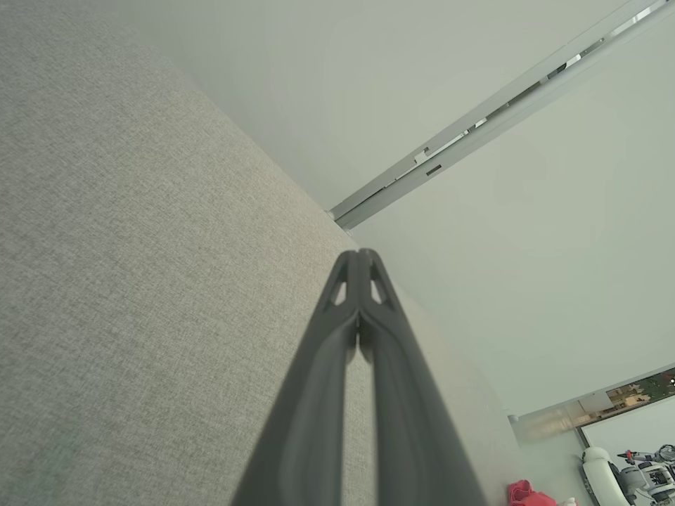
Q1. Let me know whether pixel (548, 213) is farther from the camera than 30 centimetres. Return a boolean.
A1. true

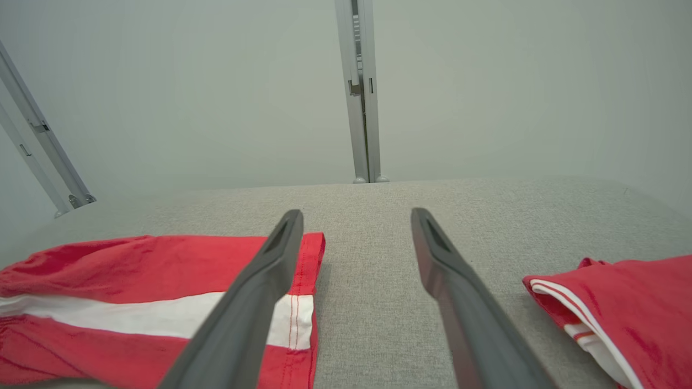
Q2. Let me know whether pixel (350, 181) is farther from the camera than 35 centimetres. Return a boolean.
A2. true

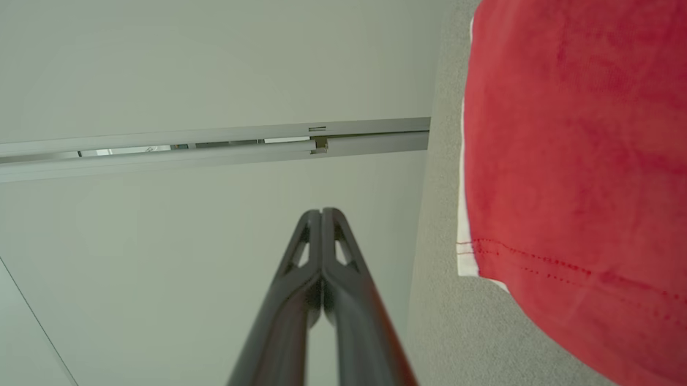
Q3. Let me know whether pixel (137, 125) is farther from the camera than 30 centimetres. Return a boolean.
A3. true

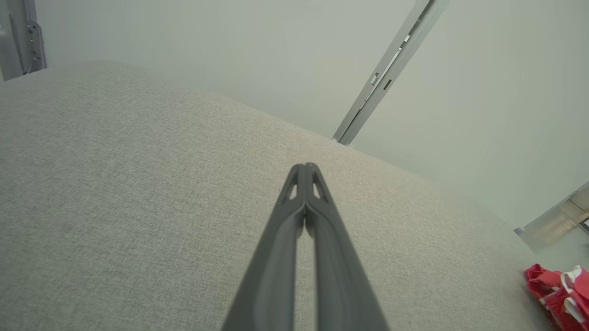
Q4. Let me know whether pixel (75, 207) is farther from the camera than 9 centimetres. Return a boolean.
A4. true

